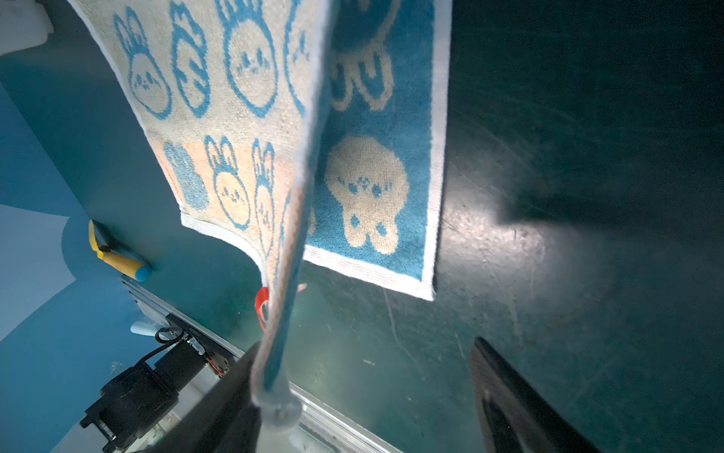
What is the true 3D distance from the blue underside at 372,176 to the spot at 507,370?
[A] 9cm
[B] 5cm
A
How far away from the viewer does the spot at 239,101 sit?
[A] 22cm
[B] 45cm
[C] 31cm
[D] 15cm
D
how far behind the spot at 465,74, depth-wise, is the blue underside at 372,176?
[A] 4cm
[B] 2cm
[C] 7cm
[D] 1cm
A
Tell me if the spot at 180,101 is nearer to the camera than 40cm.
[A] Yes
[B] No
A
